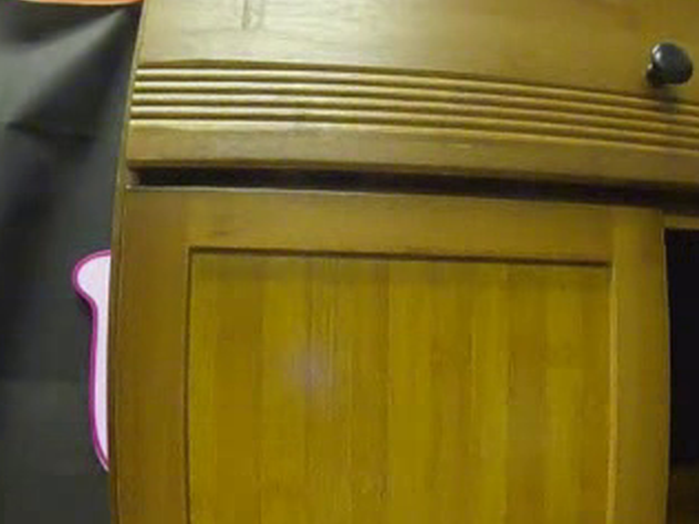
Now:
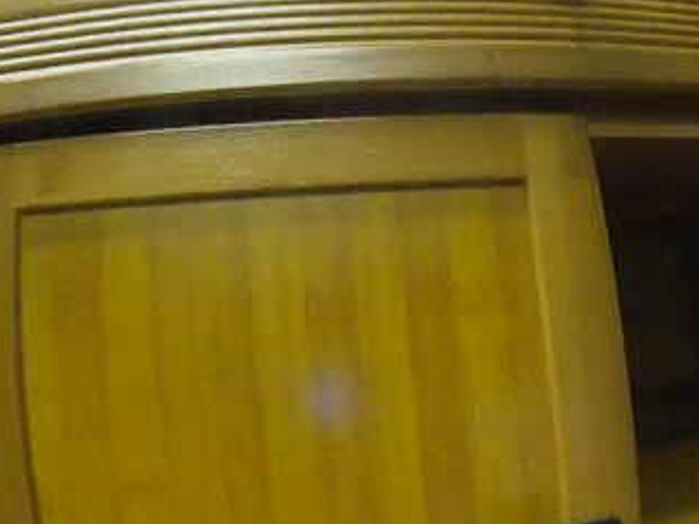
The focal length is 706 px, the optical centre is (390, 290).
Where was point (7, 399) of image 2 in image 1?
[172, 410]
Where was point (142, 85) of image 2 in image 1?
[306, 149]
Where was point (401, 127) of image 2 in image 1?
[520, 210]
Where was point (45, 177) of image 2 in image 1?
[217, 222]
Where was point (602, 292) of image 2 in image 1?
[658, 358]
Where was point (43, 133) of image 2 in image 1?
[213, 180]
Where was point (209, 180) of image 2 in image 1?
[362, 241]
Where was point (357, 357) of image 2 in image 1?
[466, 395]
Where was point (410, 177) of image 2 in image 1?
[523, 254]
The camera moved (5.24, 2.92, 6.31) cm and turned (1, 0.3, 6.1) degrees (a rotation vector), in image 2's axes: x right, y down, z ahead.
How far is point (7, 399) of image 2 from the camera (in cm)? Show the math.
In image 1: (172, 410)
Lens distortion: too large to triangulate
Depth by eye ≈ 23.6 cm
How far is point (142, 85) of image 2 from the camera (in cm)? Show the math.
In image 1: (306, 149)
Lens distortion: too large to triangulate
Depth by eye ≈ 25.9 cm
